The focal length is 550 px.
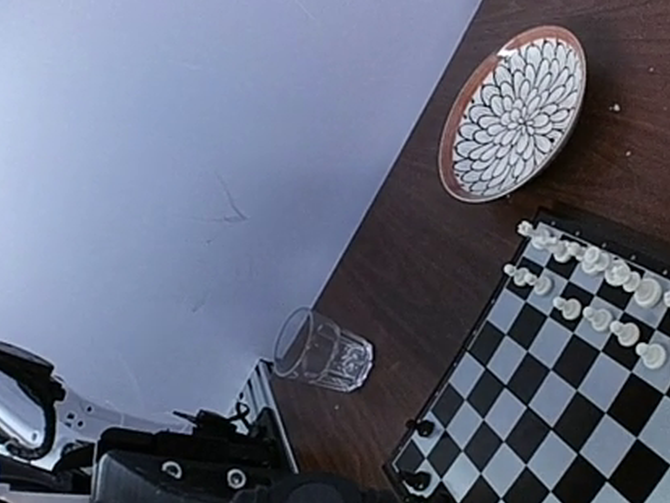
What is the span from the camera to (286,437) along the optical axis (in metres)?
0.721

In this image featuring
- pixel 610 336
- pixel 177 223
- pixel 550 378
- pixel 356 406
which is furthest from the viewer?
pixel 177 223

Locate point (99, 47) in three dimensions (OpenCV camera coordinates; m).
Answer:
(-0.319, -0.276, 0.668)

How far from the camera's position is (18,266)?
28.72 inches

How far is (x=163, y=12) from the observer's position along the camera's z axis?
2.222ft

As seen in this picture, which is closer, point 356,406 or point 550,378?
point 550,378

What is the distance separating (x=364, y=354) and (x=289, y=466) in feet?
0.635

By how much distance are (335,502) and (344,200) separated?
76.8 cm

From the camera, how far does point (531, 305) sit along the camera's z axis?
42.7cm

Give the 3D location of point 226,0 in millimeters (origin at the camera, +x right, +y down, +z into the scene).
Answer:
(-148, -346, 697)

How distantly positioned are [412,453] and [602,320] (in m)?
0.213

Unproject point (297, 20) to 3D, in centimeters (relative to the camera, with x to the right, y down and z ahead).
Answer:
(-5.1, -32.7, 73.3)

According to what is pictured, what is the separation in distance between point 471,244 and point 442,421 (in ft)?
0.620

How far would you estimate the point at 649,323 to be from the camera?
0.321m

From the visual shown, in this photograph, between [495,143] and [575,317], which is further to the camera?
[495,143]

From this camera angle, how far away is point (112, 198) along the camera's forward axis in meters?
0.741

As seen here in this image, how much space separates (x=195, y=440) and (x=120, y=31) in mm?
650

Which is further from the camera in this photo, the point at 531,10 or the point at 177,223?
the point at 177,223

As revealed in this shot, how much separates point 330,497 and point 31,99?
2.479ft

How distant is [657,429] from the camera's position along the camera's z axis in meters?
0.284

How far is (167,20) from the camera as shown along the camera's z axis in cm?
68.3

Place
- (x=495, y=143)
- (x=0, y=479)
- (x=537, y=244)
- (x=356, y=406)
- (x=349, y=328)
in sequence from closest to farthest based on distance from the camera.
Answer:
(x=0, y=479) < (x=537, y=244) < (x=495, y=143) < (x=356, y=406) < (x=349, y=328)

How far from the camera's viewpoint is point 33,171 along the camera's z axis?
0.694 m
